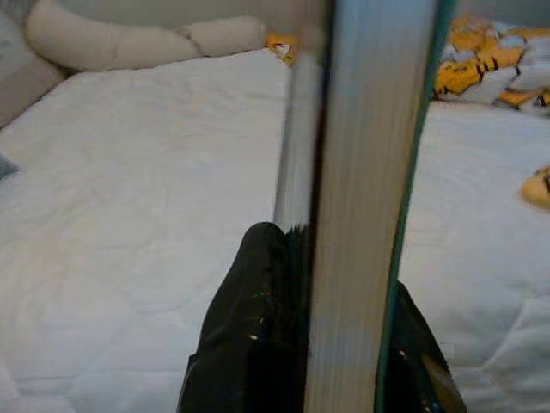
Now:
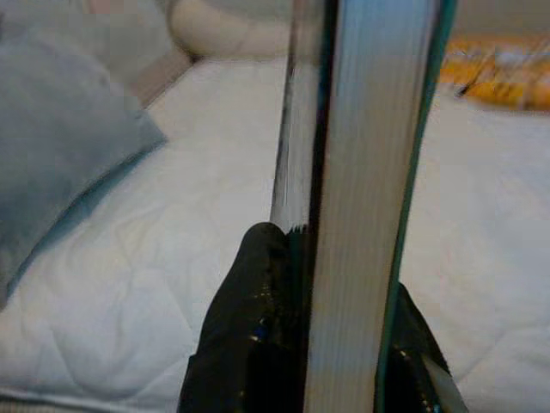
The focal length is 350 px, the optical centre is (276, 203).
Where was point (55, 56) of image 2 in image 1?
out of view
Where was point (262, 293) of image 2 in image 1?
on the gripper
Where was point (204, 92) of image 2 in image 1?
[69, 109]
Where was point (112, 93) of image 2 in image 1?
out of view
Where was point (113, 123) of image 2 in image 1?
out of view
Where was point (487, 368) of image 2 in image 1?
hidden
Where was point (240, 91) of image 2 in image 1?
[110, 104]
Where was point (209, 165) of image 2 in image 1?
[56, 195]
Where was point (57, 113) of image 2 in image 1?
out of view
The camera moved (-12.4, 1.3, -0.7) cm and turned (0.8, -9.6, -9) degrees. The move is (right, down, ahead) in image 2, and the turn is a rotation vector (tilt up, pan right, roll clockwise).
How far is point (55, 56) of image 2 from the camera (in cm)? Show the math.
Same point in image 1: out of view, so can't triangulate
Depth ~ 49.2 cm
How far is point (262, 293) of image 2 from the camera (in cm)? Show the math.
Same point in image 1: it moves with the camera, so can't triangulate
Depth ~ 6.5 cm
